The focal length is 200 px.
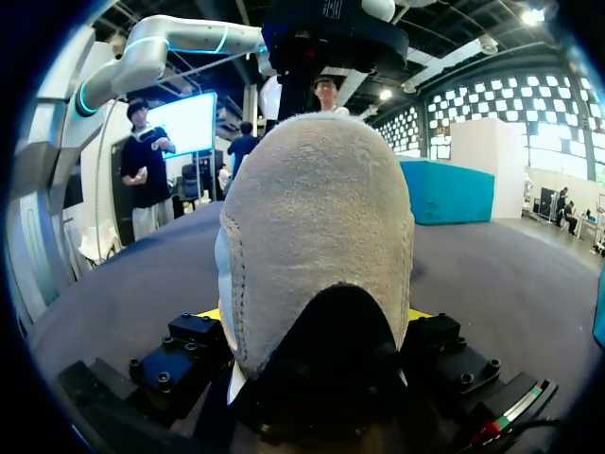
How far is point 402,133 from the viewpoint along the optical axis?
19.641 ft

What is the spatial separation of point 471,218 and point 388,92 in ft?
22.546

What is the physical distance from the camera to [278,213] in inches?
2.22

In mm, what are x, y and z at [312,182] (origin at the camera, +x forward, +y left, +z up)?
(56, 1, 14)

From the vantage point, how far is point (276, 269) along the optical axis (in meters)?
0.055

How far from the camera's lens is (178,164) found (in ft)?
11.396

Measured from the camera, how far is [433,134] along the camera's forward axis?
16.114ft

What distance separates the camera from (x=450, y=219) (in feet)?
1.292

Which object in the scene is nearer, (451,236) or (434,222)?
(451,236)

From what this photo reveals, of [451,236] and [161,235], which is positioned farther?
[161,235]

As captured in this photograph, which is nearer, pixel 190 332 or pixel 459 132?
pixel 190 332

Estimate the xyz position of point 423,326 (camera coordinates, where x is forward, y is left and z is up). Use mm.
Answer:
(68, -45, -40)

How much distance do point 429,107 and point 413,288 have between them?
7.044 meters

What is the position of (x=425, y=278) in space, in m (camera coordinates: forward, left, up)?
(0.189, -0.120, -0.050)

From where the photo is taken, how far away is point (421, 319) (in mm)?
77

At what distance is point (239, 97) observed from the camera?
4.648 m

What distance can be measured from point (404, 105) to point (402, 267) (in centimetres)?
768.8

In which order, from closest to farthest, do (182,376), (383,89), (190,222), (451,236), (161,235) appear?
(182,376), (451,236), (161,235), (190,222), (383,89)

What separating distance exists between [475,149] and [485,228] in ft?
17.994

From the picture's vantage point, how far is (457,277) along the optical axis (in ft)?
0.597

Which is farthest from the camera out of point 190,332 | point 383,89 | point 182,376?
point 383,89

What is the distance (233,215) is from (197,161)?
85.46 inches

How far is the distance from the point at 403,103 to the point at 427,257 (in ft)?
24.545
